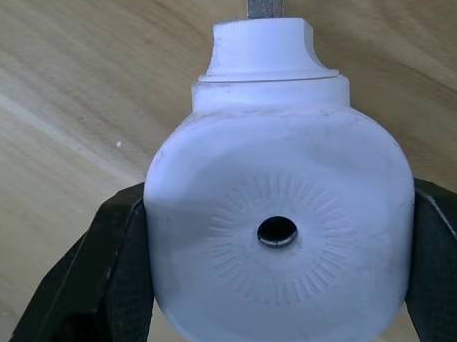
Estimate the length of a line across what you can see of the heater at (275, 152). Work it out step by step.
Real span ~ 5.0 cm
Edges: (157, 152), (402, 152)
Apparent span = 402 - 157 = 245 px
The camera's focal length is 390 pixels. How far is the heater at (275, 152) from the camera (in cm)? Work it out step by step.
Depth = focal length * real span / apparent span = 390 * 5.0 / 245 = 8.0 cm
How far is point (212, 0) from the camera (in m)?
0.118
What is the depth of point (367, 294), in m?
0.081
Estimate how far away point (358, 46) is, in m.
0.116
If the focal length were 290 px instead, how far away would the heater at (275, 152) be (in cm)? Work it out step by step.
Depth = focal length * real span / apparent span = 290 * 5.0 / 245 = 5.9 cm
